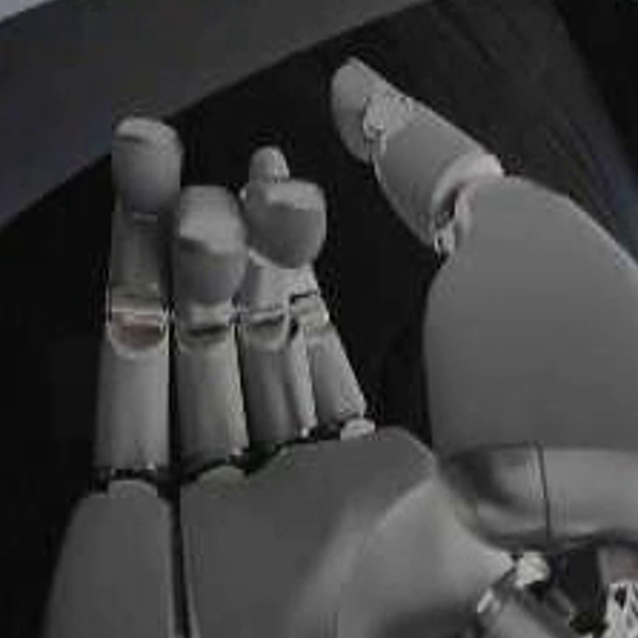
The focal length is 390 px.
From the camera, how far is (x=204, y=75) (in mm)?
265

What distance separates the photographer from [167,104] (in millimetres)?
260

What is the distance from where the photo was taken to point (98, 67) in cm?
16.8

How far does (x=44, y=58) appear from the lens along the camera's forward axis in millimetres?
133

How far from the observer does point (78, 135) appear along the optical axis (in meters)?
0.205

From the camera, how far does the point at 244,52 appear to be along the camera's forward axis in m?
0.280
